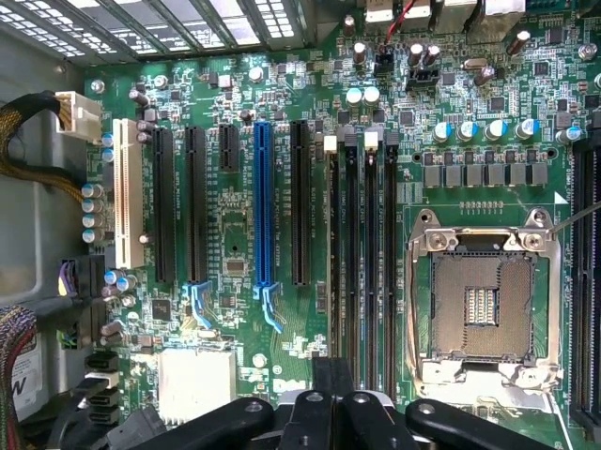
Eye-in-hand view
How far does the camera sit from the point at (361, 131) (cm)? Depth: 20.4 centimeters.
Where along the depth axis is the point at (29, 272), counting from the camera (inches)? 7.9 inches.
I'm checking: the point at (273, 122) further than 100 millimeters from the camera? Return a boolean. True
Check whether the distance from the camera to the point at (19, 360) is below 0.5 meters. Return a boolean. True
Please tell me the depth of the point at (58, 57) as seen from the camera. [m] The depth is 0.213 meters.
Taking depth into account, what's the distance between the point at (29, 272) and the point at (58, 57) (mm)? The distance is about 125 millimeters.
